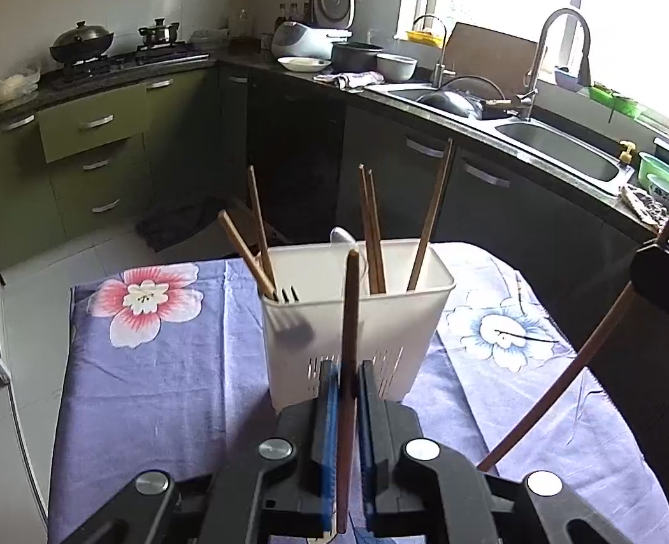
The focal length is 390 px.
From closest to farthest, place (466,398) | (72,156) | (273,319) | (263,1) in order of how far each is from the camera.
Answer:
(273,319)
(466,398)
(72,156)
(263,1)

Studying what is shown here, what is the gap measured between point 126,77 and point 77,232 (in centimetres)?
77.1

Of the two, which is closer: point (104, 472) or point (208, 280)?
point (104, 472)

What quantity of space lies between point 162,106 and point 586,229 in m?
1.711

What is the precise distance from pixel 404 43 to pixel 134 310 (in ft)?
5.243

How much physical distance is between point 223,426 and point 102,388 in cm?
14.8

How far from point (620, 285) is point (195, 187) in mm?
1920

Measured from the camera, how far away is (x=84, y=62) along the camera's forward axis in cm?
144.4

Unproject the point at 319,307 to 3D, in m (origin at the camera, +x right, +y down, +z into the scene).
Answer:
(-0.010, 0.024, 0.264)

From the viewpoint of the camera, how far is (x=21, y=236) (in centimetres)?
138.4

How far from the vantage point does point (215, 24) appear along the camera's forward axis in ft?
6.513

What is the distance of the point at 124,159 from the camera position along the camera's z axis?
1.581m

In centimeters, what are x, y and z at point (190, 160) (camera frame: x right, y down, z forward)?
(-72.8, -56.4, 183.6)

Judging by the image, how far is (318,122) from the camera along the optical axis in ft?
4.250

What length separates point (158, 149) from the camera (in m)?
1.680

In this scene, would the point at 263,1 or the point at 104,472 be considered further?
the point at 263,1

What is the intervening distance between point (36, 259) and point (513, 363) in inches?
78.40

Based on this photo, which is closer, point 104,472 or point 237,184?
point 104,472

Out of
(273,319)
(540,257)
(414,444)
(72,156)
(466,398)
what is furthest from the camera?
(72,156)

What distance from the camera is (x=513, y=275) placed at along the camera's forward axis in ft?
1.881

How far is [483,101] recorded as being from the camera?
1151 mm

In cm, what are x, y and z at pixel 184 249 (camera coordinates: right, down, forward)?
(-71.4, -11.0, 177.0)

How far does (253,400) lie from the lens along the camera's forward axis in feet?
1.225
